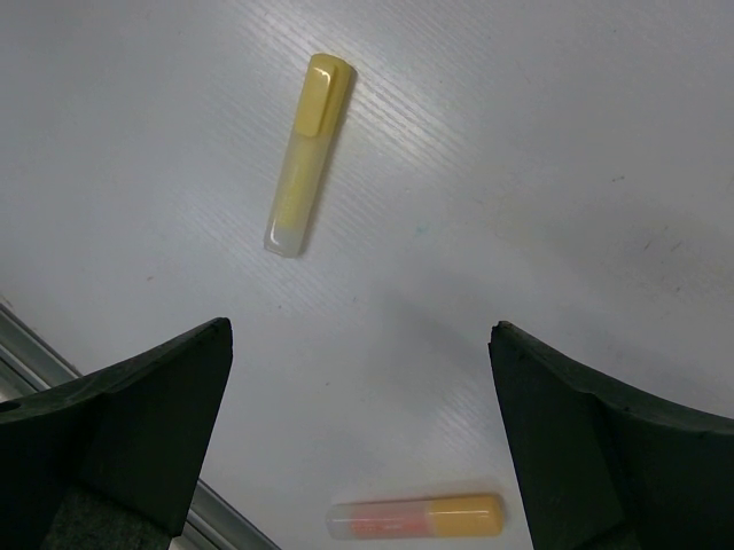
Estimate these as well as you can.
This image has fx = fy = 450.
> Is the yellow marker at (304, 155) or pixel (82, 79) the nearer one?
yellow marker at (304, 155)
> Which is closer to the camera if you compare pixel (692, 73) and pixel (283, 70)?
pixel (692, 73)
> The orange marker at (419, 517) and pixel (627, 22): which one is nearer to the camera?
pixel (627, 22)
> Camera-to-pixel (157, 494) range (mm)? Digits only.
100
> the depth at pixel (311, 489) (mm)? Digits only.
319
